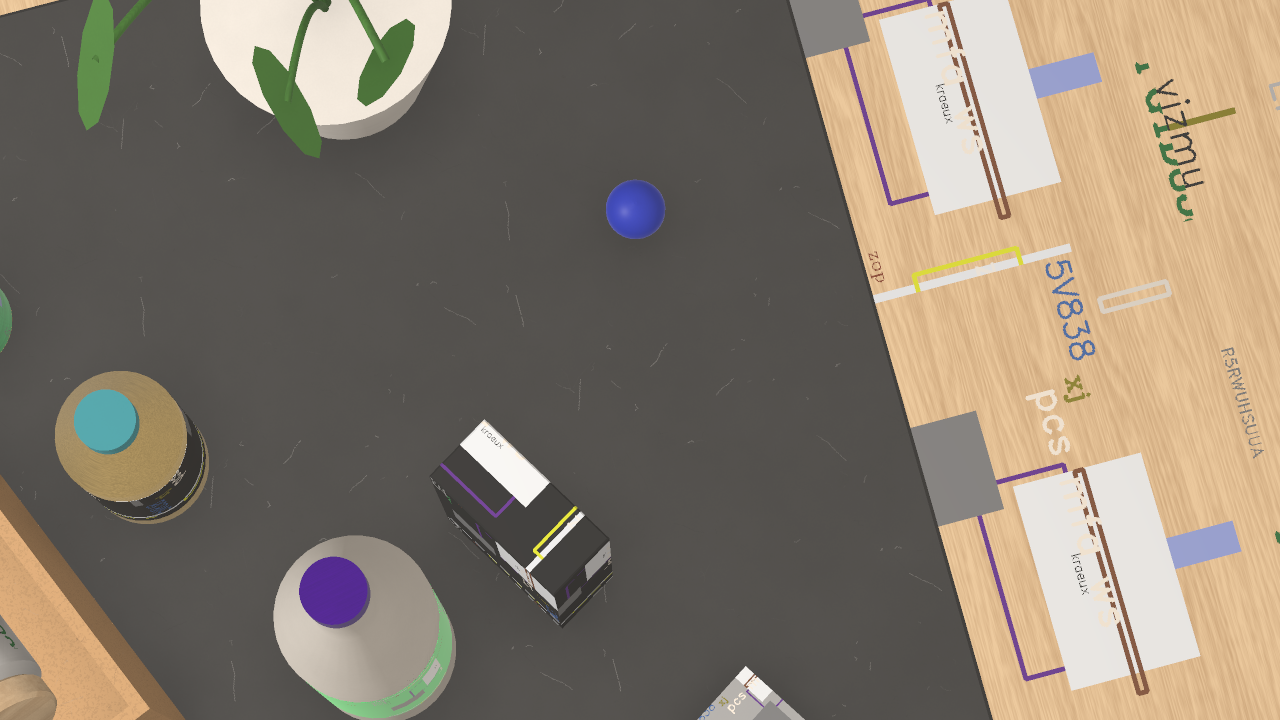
Seen from the camera, which is farther off, the bottle at (365, 628) or the ball at (635, 209)?
Answer: The ball is further.
What depth would a depth sensor at the camera report for point (296, 707)? No need to be exact.
Answer: It's roughly 6 ft from the lens.
What's the as-the-crow-flies distance from the ball at (635, 209) to the bottle at (365, 628)? No need to be exact.
Answer: Looks like 1 ft.
Where along the depth axis is point (421, 39), counting from the camera? No need to be exact.
Answer: It's roughly 6 ft from the lens.
Where along the depth axis is the box at (523, 523), counting from the camera? No need to be exact.
Answer: Somewhere near 6 ft.
